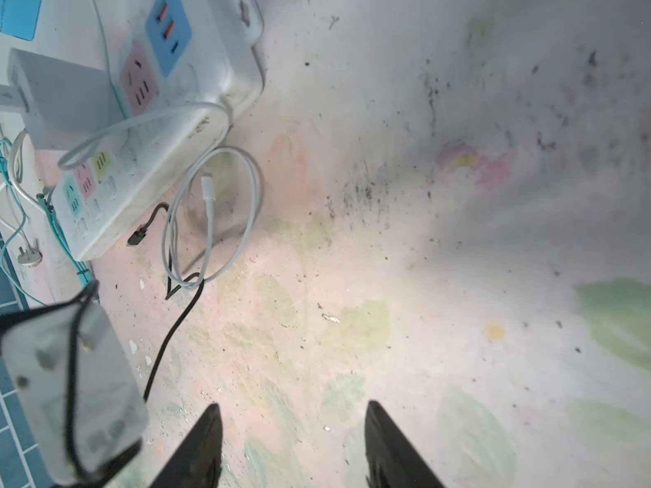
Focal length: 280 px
Input: how far till the fingertips are even with the power strip seen at <188, 51>
Output: approx. 12.1 cm
Input: Compute the x-y correction (end-effector frame, no approach) needed to point the gripper at the power strip seen at <188, 51>.
Output: left: 5.6 cm; up: 11.3 cm
